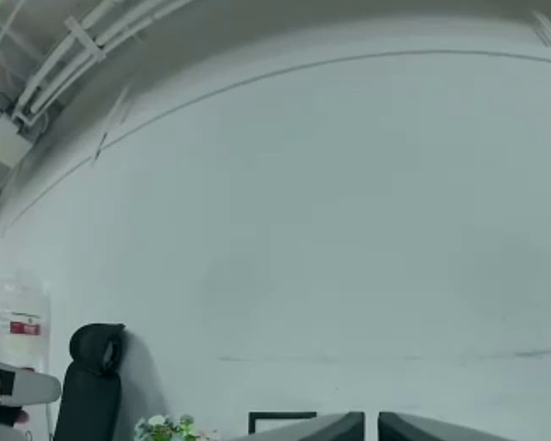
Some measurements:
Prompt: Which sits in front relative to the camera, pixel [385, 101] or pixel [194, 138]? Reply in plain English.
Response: Pixel [385, 101] is nearer.

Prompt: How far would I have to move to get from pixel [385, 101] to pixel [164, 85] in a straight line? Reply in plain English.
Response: My estimate is 1423 mm.

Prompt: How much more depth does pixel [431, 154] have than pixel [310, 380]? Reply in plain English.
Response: About 129 mm.

